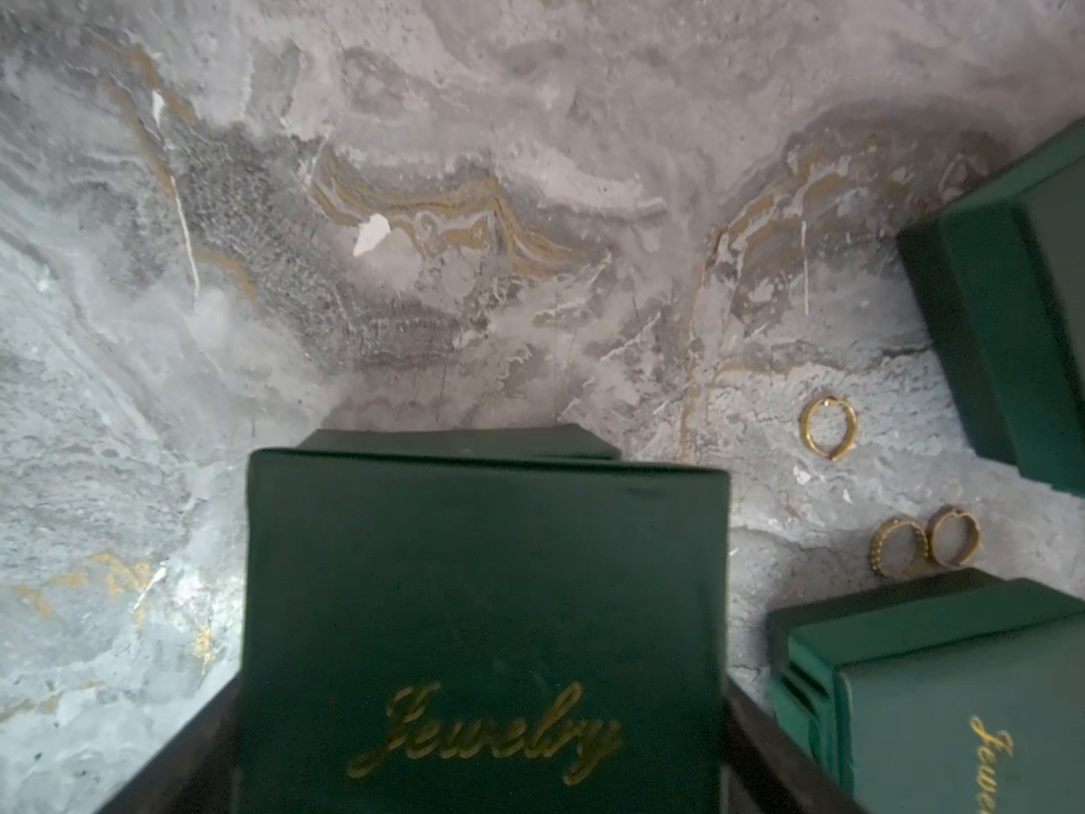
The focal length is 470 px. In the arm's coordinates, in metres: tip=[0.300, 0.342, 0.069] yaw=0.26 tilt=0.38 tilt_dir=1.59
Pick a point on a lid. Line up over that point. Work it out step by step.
Lid: pixel (483, 619)
Going straight down, the gripper lands at: (484, 684)
Gap right in the picture ≈ -0.002 m
Gap up in the picture ≈ 0.023 m
Picture right, in the arm's axes = (cos(yaw), sin(yaw)) = (cos(0.26), sin(0.26)) = (0.966, 0.257)
Picture up, in the arm's axes = (-sin(yaw), cos(yaw)) = (-0.257, 0.966)
Move = gap right × picture right + gap up × picture up = -0.002 × (0.966, 0.257) + 0.023 × (-0.257, 0.966) = (-0.008, 0.022) m
New position = tip + move = (0.300, 0.342) + (-0.008, 0.022) = (0.292, 0.364) m
Length of the move = √((-0.008)² + 0.022²) = 0.023 m
Lined up to begin with (within 0.02 m)? 0.023 ≥ 0.02, so no
